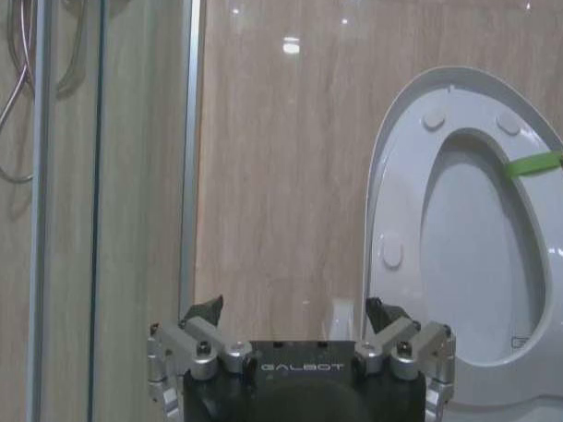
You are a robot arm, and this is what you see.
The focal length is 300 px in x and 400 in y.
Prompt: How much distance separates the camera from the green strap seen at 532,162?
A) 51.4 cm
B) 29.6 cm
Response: A

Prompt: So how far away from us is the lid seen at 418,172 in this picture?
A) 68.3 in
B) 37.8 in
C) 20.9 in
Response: C

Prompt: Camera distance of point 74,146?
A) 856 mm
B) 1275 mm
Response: A

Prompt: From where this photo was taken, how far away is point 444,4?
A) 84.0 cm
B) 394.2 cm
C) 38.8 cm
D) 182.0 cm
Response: A

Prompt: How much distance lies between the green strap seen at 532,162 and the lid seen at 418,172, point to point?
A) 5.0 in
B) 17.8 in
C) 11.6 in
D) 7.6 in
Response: D

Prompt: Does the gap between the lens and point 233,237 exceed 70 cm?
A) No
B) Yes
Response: B

